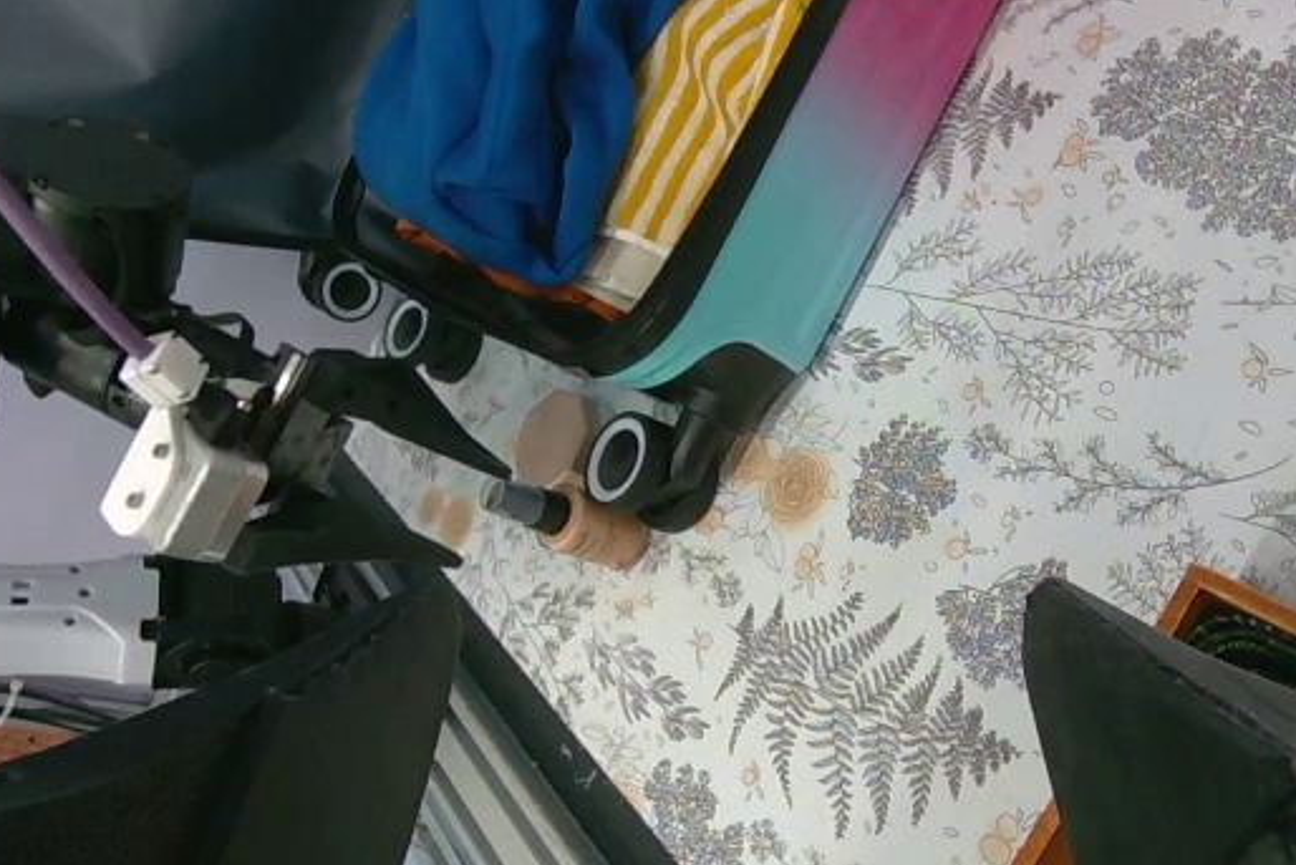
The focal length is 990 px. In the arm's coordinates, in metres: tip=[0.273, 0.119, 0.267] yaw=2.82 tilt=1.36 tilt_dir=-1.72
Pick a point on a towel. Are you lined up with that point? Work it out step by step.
Towel: at (709, 69)
Spot straight below the gripper: (1224, 774)
Error right in the picture ≈ -0.150 m
Error up in the picture ≈ 0.342 m
Picture right, in the arm's axes = (cos(yaw), sin(yaw)) = (cos(2.82), sin(2.82)) = (-0.949, 0.316)
Picture up, in the arm's axes = (-sin(yaw), cos(yaw)) = (-0.316, -0.949)
Move = error right · picture right + error up · picture up = -0.150 · (-0.949, 0.316) + 0.342 · (-0.316, -0.949) = (0.034, -0.372) m
New position = tip + move = (0.273, 0.119) + (0.034, -0.372) = (0.307, -0.253) m
Length of the move = √(0.034² + (-0.372)²) = 0.374 m
Lined up (within 0.02 m)? 0.374 ≥ 0.02, so no
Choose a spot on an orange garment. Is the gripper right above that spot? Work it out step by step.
Orange garment: at (513, 286)
Spot straight below the gripper: (1224, 774)
Error right in the picture ≈ -0.299 m
Error up in the picture ≈ 0.281 m
Picture right, in the arm's axes = (cos(yaw), sin(yaw)) = (cos(2.82), sin(2.82)) = (-0.949, 0.316)
Picture up, in the arm's axes = (-sin(yaw), cos(yaw)) = (-0.316, -0.949)
Move = error right · picture right + error up · picture up = -0.299 · (-0.949, 0.316) + 0.281 · (-0.316, -0.949) = (0.195, -0.361) m
New position = tip + move = (0.273, 0.119) + (0.195, -0.361) = (0.468, -0.242) m
Length of the move = √(0.195² + (-0.361)²) = 0.410 m
Lined up (within 0.02 m)? 0.410 ≥ 0.02, so no
